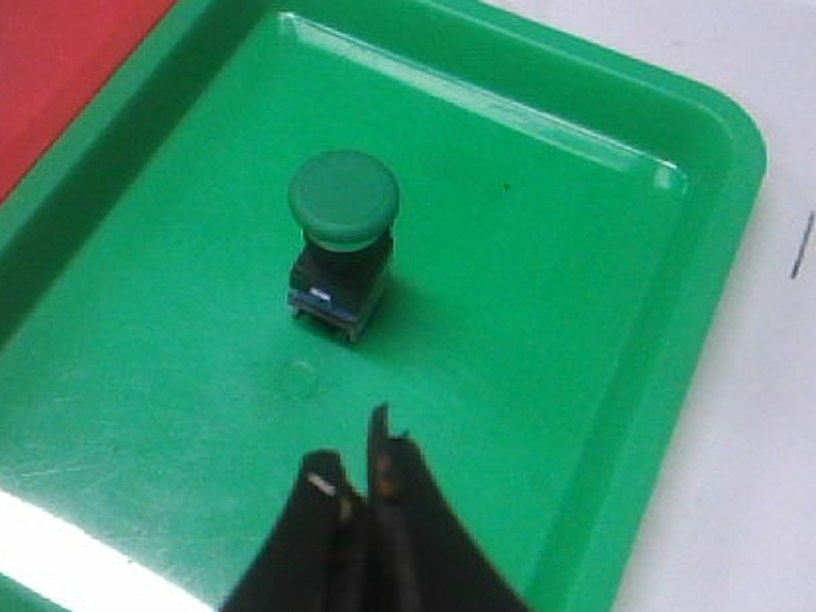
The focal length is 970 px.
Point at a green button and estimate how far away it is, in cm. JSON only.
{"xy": [345, 193], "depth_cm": 32.6}
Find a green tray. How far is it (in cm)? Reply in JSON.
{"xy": [48, 477], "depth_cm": 34.6}
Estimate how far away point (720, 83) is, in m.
0.46
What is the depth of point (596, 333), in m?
0.39
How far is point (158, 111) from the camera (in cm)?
42.0
